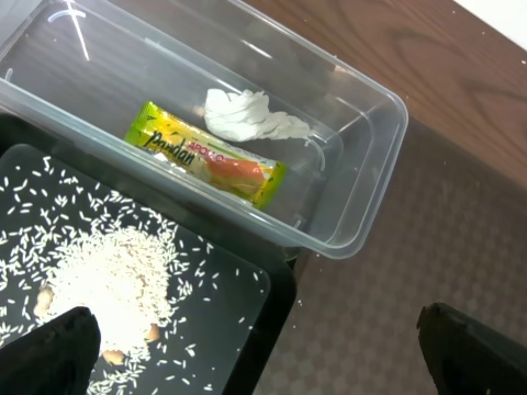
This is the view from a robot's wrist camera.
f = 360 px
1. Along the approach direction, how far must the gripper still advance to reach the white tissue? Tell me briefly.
Something like 23.1 cm.
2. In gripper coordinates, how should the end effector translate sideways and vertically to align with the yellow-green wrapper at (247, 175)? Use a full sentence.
The gripper should go 0.8 cm to the left and 4.7 cm down.
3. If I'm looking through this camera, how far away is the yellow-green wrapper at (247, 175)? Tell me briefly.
I'd say 31.0 cm.
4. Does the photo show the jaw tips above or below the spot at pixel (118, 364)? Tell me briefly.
In the photo, the jaw tips are above the spot at pixel (118, 364).
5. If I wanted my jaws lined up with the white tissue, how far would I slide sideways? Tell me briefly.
Estimate: 1.4 cm to the left.
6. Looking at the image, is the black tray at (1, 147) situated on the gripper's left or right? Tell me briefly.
Left, no doubt.
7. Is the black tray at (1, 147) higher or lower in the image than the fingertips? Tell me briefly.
In the image, the black tray at (1, 147) appears higher than the fingertips.
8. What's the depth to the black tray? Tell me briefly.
That's 28.1 cm.
